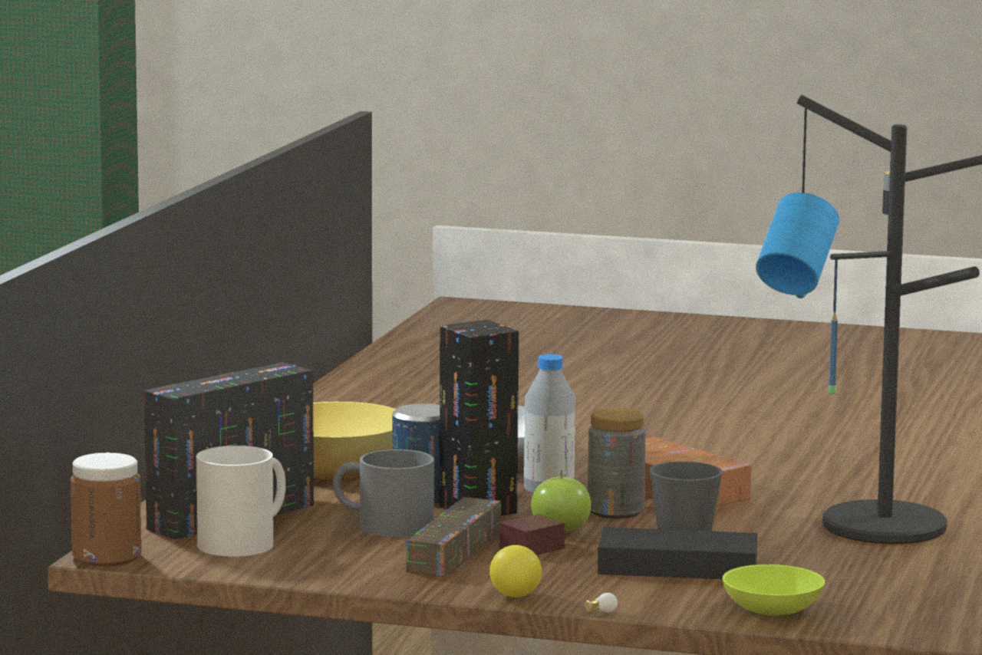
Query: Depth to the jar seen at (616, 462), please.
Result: around 3.65 m
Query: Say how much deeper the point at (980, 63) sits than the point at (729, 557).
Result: around 3.50 m
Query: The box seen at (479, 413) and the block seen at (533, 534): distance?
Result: around 0.19 m
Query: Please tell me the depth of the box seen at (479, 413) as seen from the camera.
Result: around 3.63 m
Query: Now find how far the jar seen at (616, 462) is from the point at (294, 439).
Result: around 0.38 m
